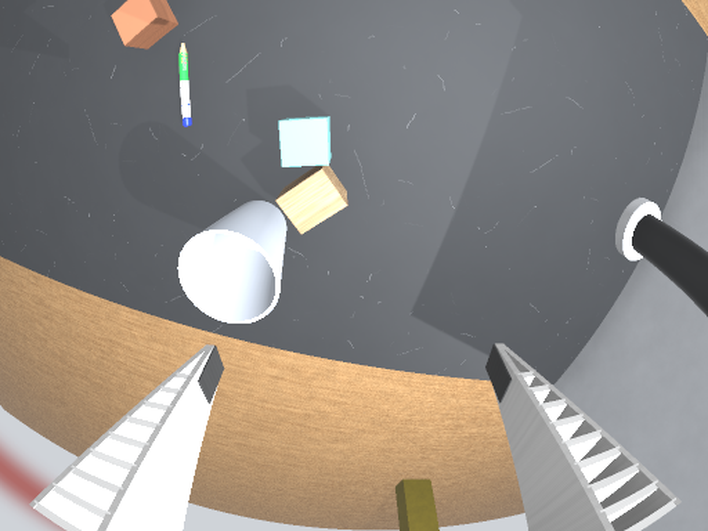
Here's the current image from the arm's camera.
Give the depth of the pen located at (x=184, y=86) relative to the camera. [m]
0.233 metres
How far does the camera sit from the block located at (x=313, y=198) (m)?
0.258 metres
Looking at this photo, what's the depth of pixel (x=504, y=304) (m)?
0.374 metres
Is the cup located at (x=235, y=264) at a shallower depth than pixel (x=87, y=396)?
yes
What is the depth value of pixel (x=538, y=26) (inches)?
8.4 inches
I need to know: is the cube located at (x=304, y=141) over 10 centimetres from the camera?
yes
